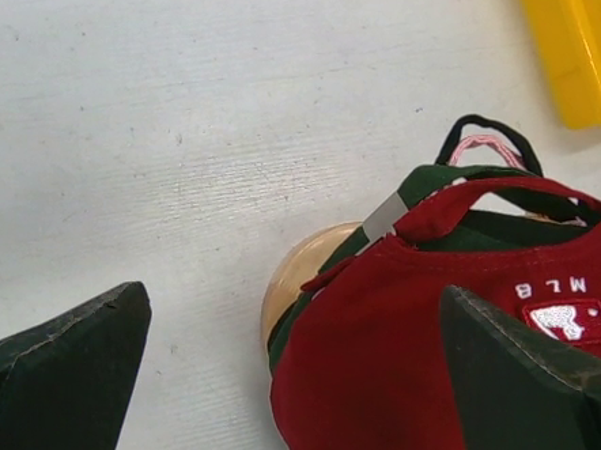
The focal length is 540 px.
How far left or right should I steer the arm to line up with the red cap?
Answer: Right by 2.4 centimetres
